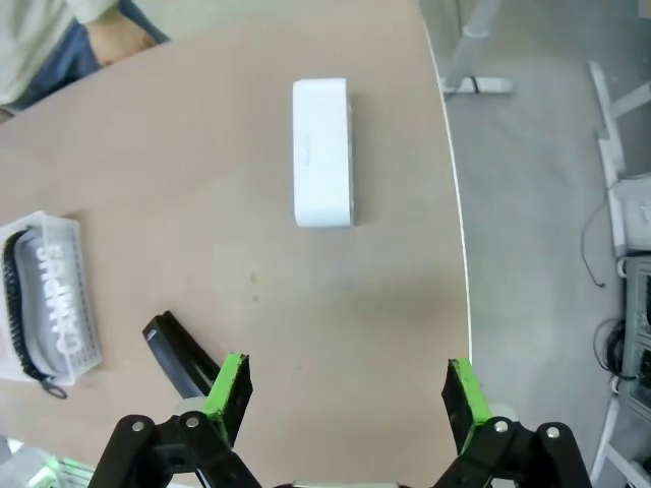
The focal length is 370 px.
**Question:** Not the pixel distance, the real one: how far is the small white box near (322, 153) from point (394, 239), in centimeters?
**Answer:** 12.0cm.

**Question:** How long would a straight line from point (139, 57) to the black stapler near (178, 356) be, in centimeters?
**Answer:** 38.7cm.

**Question:** what's the real distance point (20, 271) to the worktop near (387, 286)
(Unit: centimeters)
**Answer:** 43.9cm.

